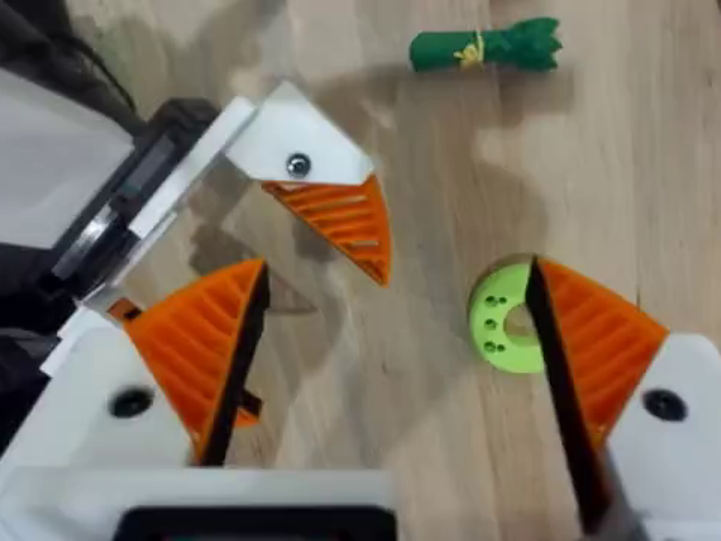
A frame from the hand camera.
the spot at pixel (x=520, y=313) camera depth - 43.1 cm
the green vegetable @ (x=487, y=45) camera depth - 36.0 cm
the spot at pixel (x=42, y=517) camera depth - 10.0 cm
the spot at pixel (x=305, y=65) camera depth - 39.1 cm
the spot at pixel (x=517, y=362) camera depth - 43.1 cm
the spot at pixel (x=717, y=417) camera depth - 11.0 cm
